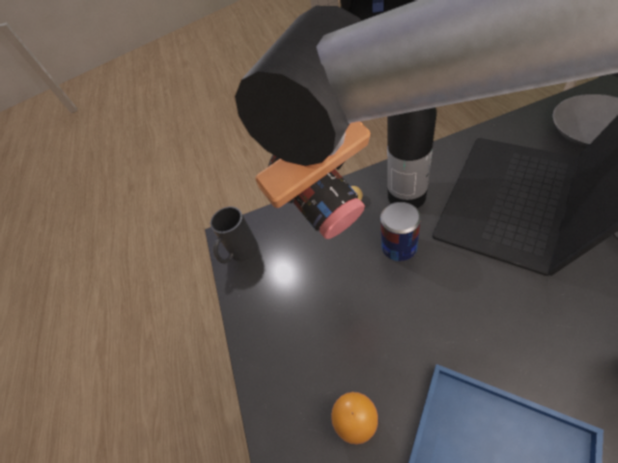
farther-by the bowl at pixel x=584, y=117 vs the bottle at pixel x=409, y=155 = 0.191 metres
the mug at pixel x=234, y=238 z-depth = 0.742 metres
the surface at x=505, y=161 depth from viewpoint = 0.826 metres
